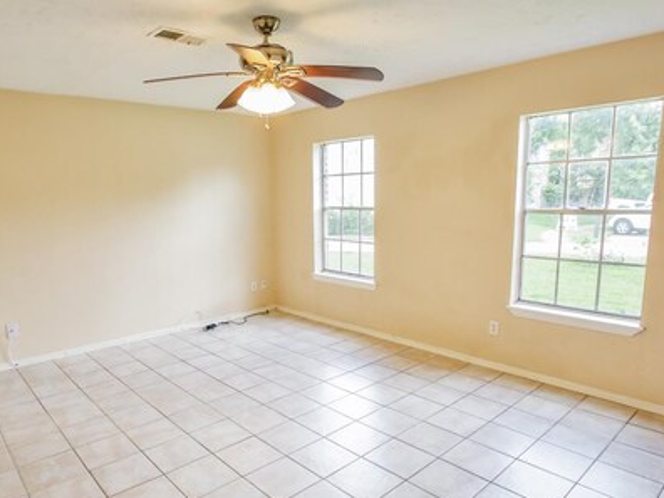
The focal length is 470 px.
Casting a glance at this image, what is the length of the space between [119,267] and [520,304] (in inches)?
147

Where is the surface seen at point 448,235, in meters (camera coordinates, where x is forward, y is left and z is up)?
(4.30, -1.01, 0.10)

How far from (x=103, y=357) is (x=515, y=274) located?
3.73 metres

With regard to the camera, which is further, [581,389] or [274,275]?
[274,275]

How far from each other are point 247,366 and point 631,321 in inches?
116

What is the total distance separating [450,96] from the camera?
13.7 feet

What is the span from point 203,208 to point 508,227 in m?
3.15

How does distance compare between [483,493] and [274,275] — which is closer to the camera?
[483,493]

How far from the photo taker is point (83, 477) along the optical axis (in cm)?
241

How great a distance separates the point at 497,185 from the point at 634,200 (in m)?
0.92

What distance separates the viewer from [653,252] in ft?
10.7

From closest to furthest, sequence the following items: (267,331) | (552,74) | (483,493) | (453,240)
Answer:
1. (483,493)
2. (552,74)
3. (453,240)
4. (267,331)

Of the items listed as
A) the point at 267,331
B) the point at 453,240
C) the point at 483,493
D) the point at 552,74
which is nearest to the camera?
the point at 483,493

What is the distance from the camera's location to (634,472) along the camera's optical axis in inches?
104

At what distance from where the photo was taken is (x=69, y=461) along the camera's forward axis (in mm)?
2542

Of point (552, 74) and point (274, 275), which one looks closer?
point (552, 74)

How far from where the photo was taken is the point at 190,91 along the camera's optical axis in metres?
4.22

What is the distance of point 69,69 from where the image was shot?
3343mm

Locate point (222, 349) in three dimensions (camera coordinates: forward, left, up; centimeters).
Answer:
(452, 110, -100)

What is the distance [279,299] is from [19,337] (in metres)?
3.00

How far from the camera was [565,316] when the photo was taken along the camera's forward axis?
3666 mm

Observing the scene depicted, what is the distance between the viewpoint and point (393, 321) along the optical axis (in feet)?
15.9

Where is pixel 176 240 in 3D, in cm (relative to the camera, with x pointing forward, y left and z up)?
(501, 171, 8)
